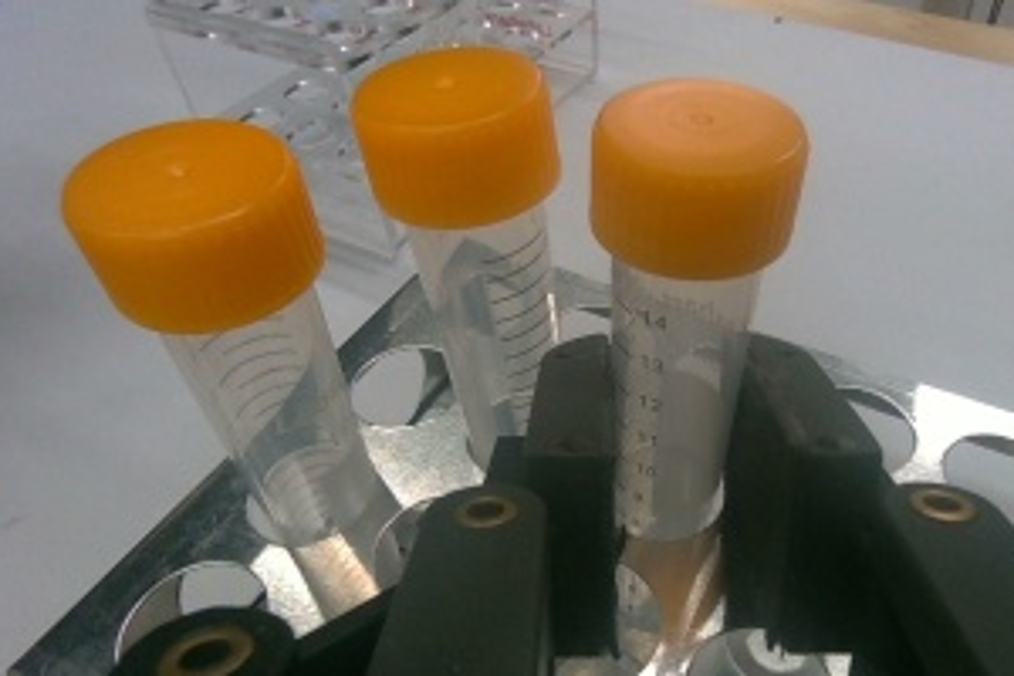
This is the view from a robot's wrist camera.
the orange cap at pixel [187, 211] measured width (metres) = 0.019
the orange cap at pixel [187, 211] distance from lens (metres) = 0.064
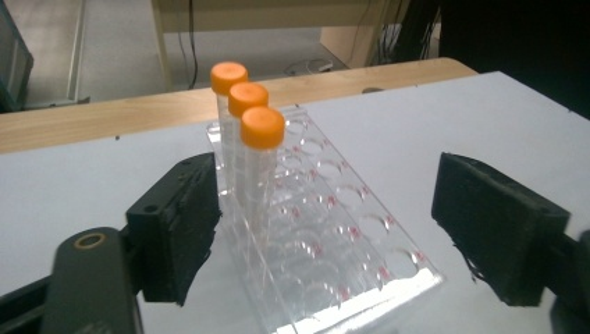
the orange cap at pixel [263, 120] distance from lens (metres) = 0.140
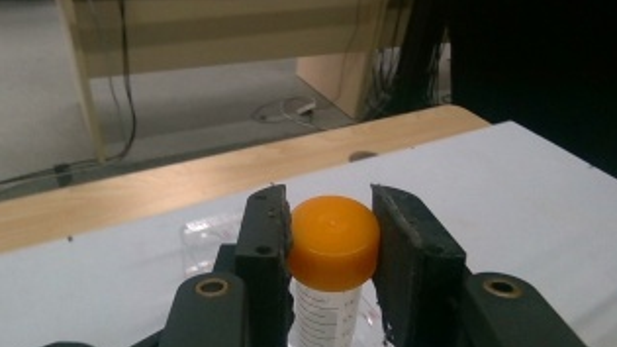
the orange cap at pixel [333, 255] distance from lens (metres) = 0.084
